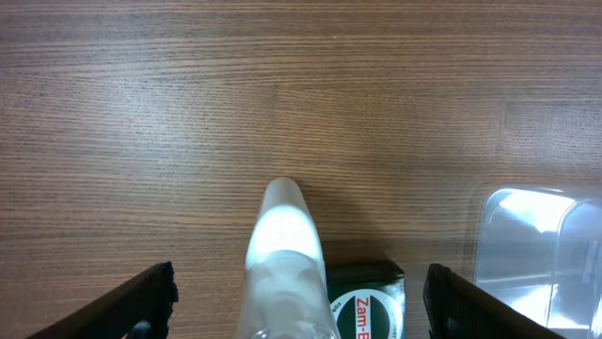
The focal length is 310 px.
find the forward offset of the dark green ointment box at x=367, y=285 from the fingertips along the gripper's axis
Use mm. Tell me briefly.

72 millimetres in the pointing direction.

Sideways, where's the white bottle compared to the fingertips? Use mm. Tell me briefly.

4 millimetres to the left, roughly.

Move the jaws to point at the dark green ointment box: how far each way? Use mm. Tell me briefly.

Just 42 millimetres to the right and 80 millimetres down.

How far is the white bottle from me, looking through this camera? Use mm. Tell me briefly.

Roughly 84 millimetres.

